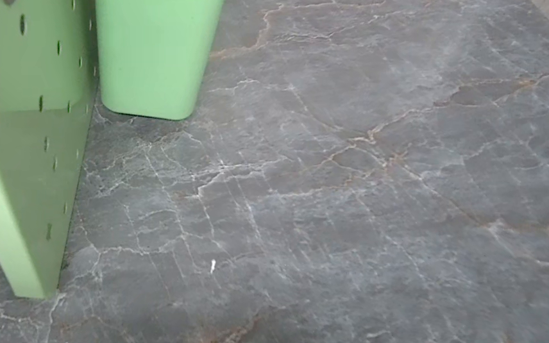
For the point at (390,112) versus the point at (479,313), closer to the camera is the point at (479,313).
Depth-wise, of the point at (24,215) and the point at (278,234), the nearer is the point at (24,215).
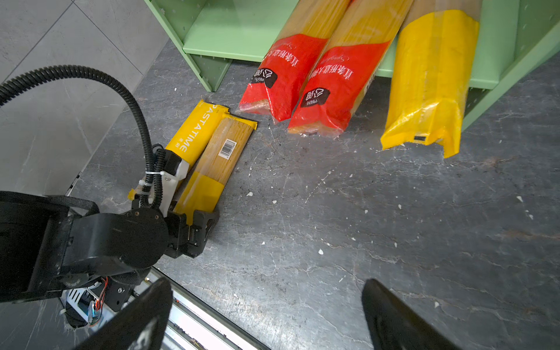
For the point at (326,263) versus the point at (193,192), closer to the camera is the point at (326,263).
Depth-wise, of the point at (164,323) and the point at (458,325), the nearer is the point at (164,323).
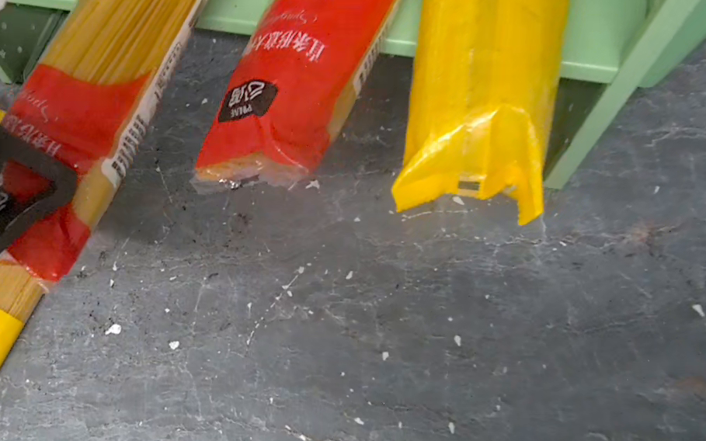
For the point at (234,380) versus the point at (340,220), closer to the camera is the point at (234,380).
Depth-wise, of the point at (161,25) and the point at (688,217), the nearer is the point at (161,25).
